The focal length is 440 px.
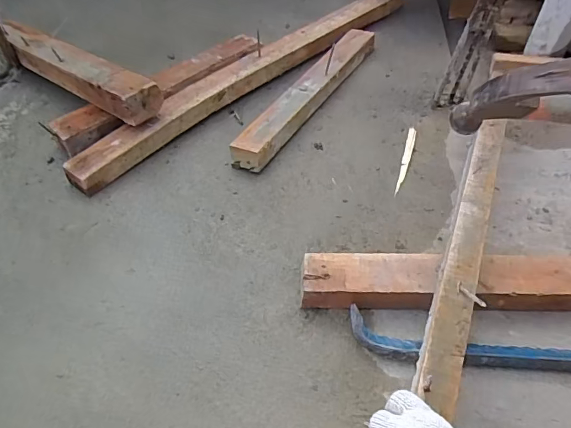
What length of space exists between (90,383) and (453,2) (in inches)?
50.42

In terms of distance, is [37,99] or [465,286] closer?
[465,286]

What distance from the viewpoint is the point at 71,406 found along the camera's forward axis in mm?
495

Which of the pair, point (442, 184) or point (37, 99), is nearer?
point (442, 184)

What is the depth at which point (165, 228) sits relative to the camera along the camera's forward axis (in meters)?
0.668

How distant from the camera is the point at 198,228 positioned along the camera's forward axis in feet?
2.187

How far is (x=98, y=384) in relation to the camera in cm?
51.0

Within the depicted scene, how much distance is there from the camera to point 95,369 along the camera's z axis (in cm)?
52.0

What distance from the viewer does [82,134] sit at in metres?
0.754

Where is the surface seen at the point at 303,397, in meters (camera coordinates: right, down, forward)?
(0.020, 0.205, 0.496)

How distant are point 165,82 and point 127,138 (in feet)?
0.610

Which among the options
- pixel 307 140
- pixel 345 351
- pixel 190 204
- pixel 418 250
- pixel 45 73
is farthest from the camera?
pixel 45 73

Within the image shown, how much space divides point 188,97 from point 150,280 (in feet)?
1.193

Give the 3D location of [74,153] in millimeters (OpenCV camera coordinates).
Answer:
(-355, -103, 748)

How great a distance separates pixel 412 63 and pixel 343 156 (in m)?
0.352

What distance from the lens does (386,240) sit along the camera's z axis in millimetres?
643

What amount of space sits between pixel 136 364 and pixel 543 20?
0.959 metres

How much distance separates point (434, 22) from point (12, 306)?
1079mm

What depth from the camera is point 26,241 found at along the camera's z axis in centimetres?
65.4

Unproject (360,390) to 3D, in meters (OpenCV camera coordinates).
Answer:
(0.085, 0.198, 0.499)

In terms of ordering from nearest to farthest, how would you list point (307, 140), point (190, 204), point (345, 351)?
point (345, 351), point (190, 204), point (307, 140)

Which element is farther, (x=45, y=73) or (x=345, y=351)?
(x=45, y=73)

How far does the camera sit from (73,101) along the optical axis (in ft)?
2.897
